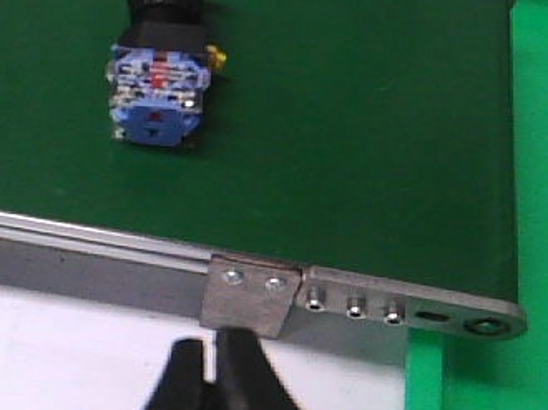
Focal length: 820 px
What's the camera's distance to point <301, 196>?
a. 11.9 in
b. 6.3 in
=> a. 11.9 in
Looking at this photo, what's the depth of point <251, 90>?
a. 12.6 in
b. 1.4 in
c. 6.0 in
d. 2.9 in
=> a. 12.6 in
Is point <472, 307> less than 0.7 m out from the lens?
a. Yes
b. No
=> a. Yes
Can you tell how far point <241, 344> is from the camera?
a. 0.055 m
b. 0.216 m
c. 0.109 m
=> c. 0.109 m
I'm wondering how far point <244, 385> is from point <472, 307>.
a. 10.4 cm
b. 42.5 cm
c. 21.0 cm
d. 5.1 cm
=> c. 21.0 cm
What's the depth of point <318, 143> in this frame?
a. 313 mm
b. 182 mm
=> a. 313 mm
